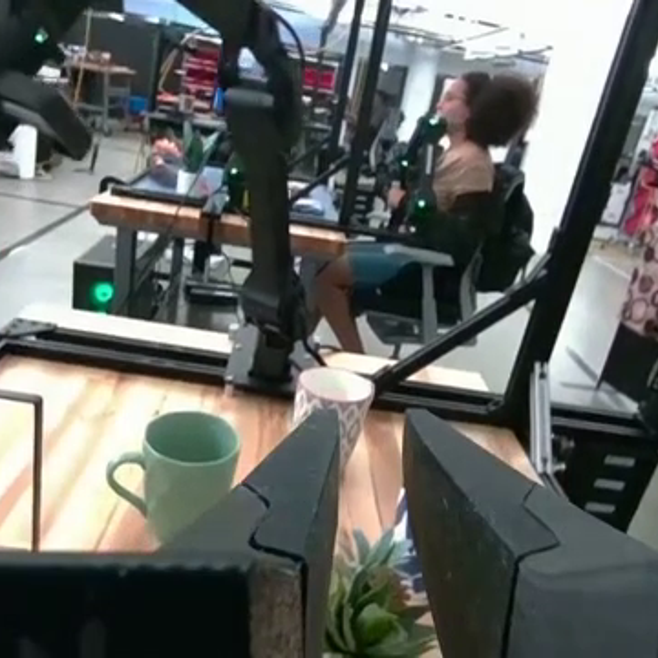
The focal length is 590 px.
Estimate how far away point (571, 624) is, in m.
0.051
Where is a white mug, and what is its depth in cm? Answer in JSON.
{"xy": [329, 386], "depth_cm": 66.5}
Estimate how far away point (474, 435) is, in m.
0.833
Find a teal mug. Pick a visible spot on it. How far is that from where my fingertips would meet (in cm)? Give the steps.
Where the fingertips would meet: at (378, 438), depth ≈ 11.0 cm
Teal mug: at (180, 466), depth ≈ 50.2 cm
Forward = object depth − fingertip depth = 50.2 − 11.0 = 39.2 cm
Right of the fingertips ≈ -13.2 cm
Down from the fingertips ≈ 9.3 cm
Straight-line distance = √(forward² + right² + down²) = √(39.2² + (-13.2)² + 9.3²) = 42.4 cm
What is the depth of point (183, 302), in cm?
279.4
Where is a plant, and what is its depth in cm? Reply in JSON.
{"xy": [375, 629], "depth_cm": 37.7}
